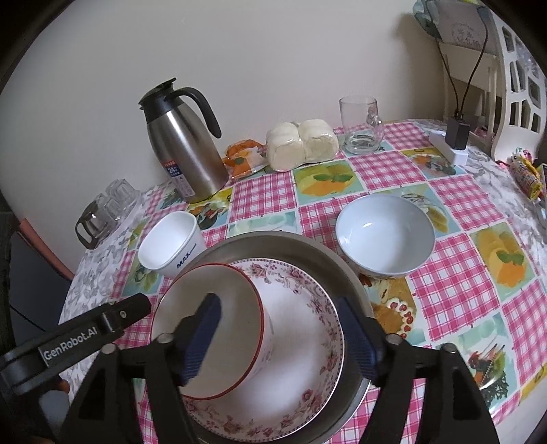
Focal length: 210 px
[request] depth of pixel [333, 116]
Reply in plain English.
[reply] In this image, the depth of pixel [333, 116] is roughly 19.8 inches.
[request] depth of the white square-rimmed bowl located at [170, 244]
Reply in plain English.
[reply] In this image, the depth of the white square-rimmed bowl located at [170, 244] is roughly 13.5 inches.
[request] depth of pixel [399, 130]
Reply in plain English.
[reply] In this image, the depth of pixel [399, 130] is roughly 16.6 inches.
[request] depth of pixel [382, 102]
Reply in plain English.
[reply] In this image, the depth of pixel [382, 102] is roughly 18.1 inches.
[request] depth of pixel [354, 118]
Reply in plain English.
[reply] In this image, the depth of pixel [354, 118] is roughly 13.5 inches.
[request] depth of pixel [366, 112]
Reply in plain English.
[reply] In this image, the depth of pixel [366, 112] is roughly 12.7 inches.
